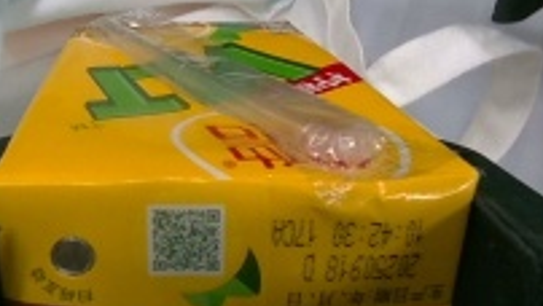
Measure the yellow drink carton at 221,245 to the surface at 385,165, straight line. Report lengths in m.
0.022 meters.

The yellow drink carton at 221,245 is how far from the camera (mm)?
70 millimeters.

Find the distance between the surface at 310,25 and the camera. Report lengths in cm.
33.5 centimeters.

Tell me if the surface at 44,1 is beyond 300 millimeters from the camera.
No.

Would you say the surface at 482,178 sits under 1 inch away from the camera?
No.

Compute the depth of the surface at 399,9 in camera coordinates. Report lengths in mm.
418 millimeters.

